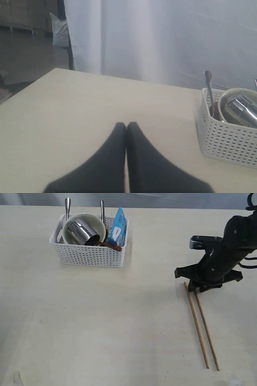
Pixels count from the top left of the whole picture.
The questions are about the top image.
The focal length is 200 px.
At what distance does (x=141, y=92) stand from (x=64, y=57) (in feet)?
7.784

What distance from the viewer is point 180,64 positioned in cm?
95.6

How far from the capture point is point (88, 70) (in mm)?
985

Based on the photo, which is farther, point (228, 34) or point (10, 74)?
point (10, 74)

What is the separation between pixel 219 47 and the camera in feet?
3.002

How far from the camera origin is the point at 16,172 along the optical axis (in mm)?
334

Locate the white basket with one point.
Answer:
[224, 138]

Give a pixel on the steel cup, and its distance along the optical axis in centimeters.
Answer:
[242, 113], 38.5 centimeters

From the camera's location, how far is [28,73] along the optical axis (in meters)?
2.215

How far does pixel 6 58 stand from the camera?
8.294ft

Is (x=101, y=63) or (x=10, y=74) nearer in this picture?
(x=101, y=63)

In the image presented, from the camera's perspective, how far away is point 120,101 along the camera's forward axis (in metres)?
0.582

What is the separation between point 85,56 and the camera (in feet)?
3.138

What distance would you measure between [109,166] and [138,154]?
0.016 metres

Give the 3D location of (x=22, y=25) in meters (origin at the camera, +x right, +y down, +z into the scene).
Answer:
(-1.712, -1.010, 3.255)

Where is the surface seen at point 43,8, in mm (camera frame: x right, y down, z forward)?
(-1296, -1214, 3089)

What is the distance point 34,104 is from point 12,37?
342.3 centimetres

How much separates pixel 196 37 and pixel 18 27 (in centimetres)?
325.7

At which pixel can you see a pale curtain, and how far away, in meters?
(160, 36), 0.893 meters

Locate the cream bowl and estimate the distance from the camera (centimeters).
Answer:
[234,92], 43.0 centimeters

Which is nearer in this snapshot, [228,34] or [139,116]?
[139,116]
